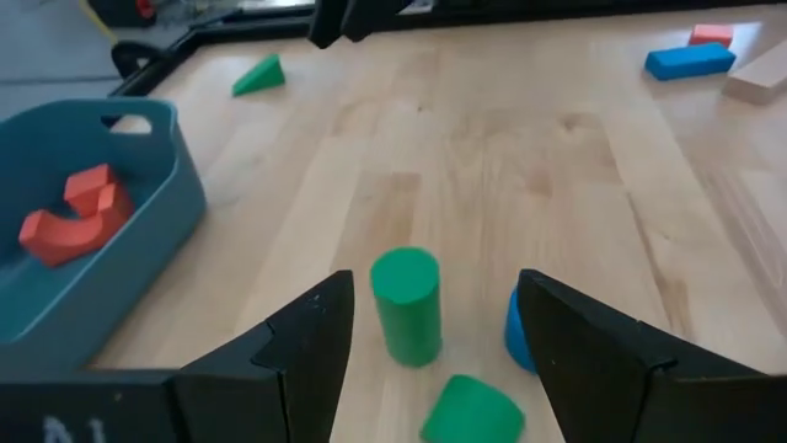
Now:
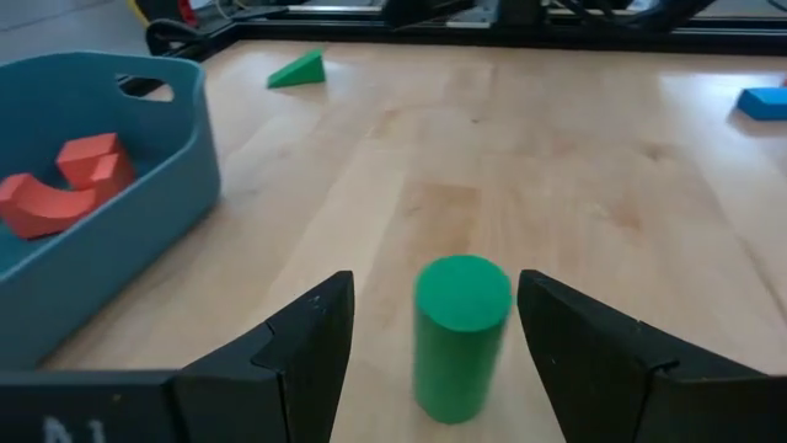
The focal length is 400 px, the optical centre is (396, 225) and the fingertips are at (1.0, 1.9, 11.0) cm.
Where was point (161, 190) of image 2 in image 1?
[157, 215]
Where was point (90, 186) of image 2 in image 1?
[95, 213]
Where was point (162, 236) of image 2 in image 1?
[164, 252]
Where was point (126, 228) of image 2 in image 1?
[135, 250]
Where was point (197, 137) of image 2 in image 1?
[178, 167]
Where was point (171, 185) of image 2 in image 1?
[164, 209]
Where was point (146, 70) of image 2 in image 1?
[125, 110]
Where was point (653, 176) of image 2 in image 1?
[566, 145]
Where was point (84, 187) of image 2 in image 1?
[90, 214]
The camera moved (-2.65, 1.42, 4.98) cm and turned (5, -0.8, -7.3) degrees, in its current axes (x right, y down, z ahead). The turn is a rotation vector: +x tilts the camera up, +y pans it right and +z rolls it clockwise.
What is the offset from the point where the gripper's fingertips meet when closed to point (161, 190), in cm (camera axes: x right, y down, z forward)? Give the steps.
Same point in image 1: (157, 215)
Lens distortion: small
Without the rotation = (157, 215) rotated by (-5, 0.8, 7.3) degrees = (166, 220)
Disparity in y = 220 - 190 = 30 px
Pixels from centre = 220 - 225 = -5 px
Depth = (focal length * move down - pixels from centre * move ahead) / disparity = (400 * 1.42 - (-5) * 4.98) / 30 = (568 - (-24.9)) / 30 = 592.9 / 30 = 19.8 cm
Right of the camera ≈ -11.8 cm
Down from the camera ≈ -1.8 cm
Offset = (right, down, depth) - fingertips = (-11.8, -1.8, 19.8) - (1.0, 1.9, 11.0) = (-12.8, -3.7, 8.8) cm
Between the fingers? no
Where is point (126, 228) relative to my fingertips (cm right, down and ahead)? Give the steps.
Same point in image 1: (135, 250)
Lens distortion: small
Without the rotation = (135, 250) rotated by (-5, 0.8, 7.3) degrees = (138, 252)
Disparity in y = 252 - 228 = 24 px
Pixels from centre = 252 - 225 = 27 px
Depth = (focal length * move down - pixels from centre * move ahead) / disparity = (400 * 1.42 - 27 * 4.98) / 24 = (568 - 134.46) / 24 = 433.54 / 24 = 18.1 cm
Right of the camera ≈ -12.4 cm
Down from the camera ≈ 0.1 cm
Offset = (right, down, depth) - fingertips = (-12.4, 0.1, 18.1) - (1.0, 1.9, 11.0) = (-13.4, -1.8, 7.1) cm
Between the fingers? no
